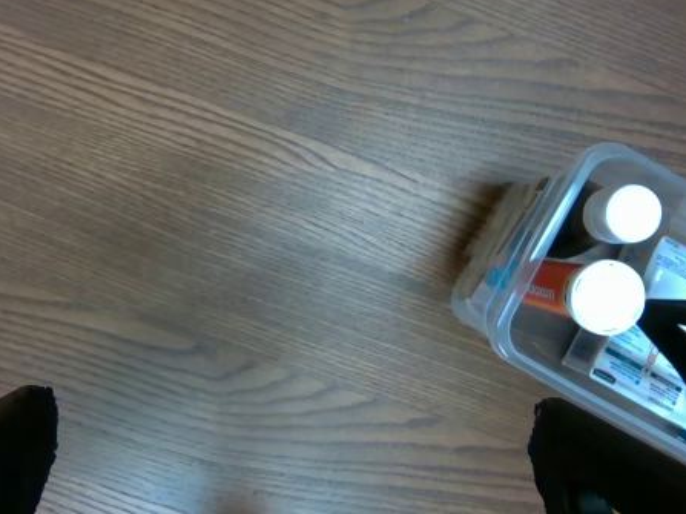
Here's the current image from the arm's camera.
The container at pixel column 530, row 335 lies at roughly 36.5 centimeters from the camera.
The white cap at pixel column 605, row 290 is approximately 3.5 centimeters in width.
